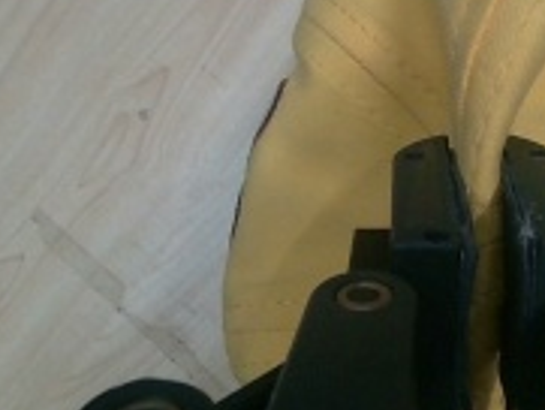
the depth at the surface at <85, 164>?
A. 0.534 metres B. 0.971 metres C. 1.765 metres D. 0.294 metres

D

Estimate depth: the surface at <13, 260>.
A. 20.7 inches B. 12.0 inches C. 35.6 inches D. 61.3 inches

B

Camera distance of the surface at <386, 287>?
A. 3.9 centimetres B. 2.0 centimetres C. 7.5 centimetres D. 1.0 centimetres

C

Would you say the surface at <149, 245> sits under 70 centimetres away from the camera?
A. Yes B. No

A

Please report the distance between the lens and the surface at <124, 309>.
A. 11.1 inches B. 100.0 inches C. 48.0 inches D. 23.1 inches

A

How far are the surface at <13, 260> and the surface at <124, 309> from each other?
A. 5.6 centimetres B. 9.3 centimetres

A

